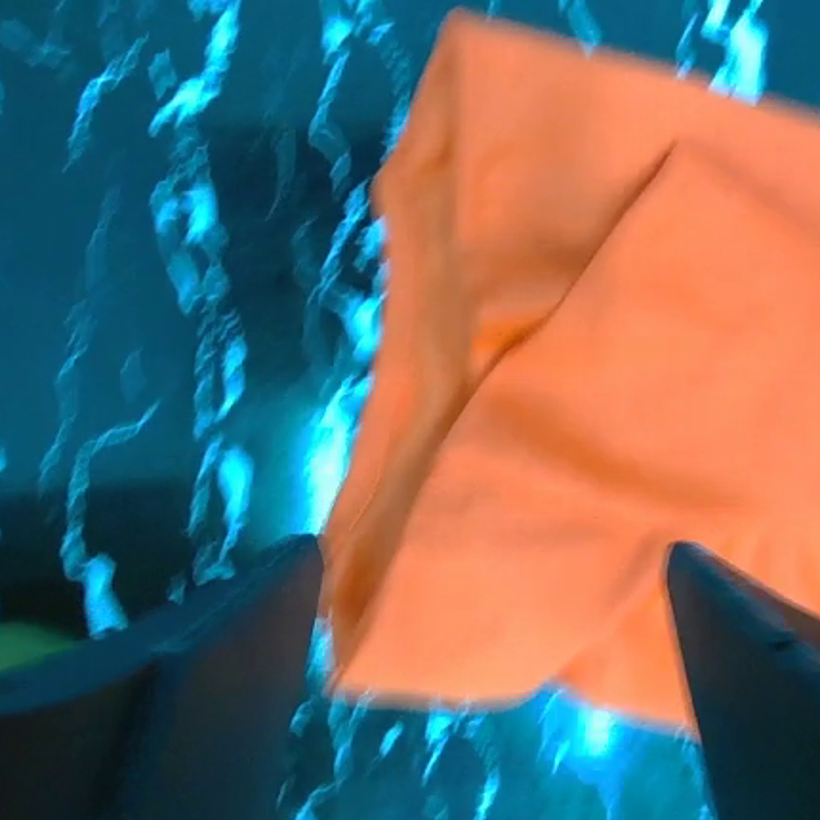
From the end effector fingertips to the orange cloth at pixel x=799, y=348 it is 6.7 inches.
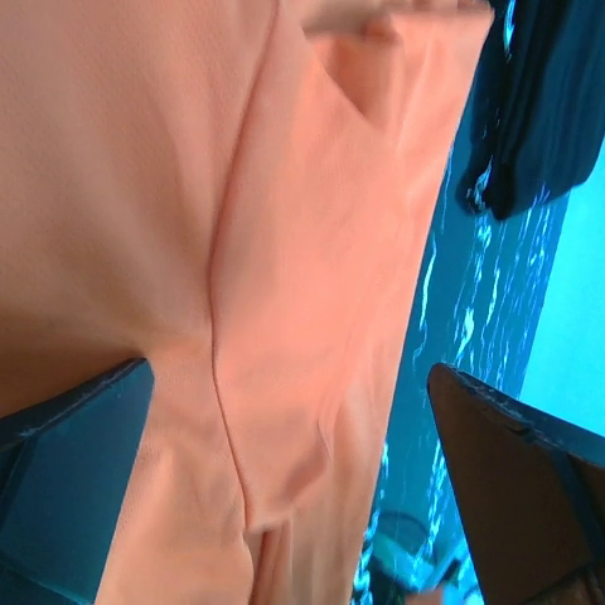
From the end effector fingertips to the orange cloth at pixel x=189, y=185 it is 2.4 inches.
